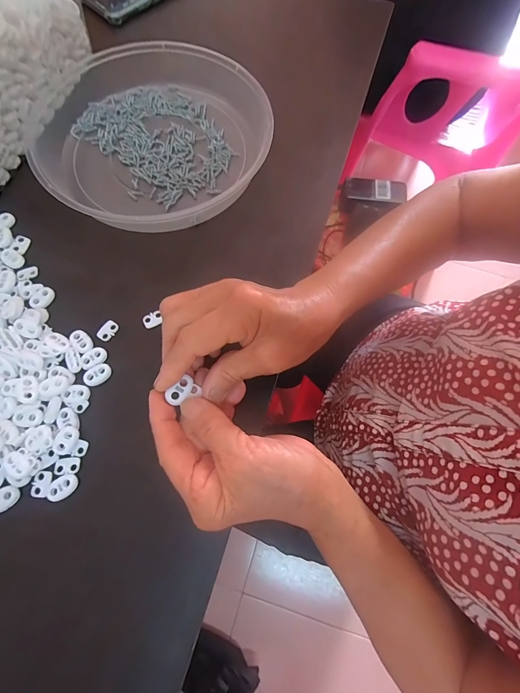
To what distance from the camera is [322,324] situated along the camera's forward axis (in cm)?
21.8

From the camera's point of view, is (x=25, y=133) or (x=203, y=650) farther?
(x=203, y=650)

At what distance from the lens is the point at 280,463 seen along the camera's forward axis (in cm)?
18.9

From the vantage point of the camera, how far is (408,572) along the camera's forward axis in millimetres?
228

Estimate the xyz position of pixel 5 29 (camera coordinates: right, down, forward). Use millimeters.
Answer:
(-225, -281, 286)

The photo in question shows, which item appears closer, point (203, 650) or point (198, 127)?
point (198, 127)

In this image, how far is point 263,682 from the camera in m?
0.82

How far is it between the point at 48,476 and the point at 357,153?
1079 millimetres

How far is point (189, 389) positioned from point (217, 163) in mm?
259

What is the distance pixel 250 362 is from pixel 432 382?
156mm

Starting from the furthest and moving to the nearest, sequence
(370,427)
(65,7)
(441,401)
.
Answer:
(65,7), (370,427), (441,401)

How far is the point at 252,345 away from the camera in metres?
0.21

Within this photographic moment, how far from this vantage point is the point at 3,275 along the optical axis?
0.30 metres

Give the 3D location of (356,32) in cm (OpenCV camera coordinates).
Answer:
(12.4, -40.4, 41.5)

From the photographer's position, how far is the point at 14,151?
0.33 m

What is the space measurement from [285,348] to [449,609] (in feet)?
0.72

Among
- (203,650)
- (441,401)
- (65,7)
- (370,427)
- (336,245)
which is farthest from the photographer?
(203,650)

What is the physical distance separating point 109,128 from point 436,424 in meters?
0.44

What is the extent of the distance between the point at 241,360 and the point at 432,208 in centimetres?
21.3

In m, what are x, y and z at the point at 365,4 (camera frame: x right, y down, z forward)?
(0.141, -0.457, 0.431)

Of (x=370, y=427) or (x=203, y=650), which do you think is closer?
(x=370, y=427)

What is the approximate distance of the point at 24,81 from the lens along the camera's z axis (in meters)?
0.32

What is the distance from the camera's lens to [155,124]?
0.36 m
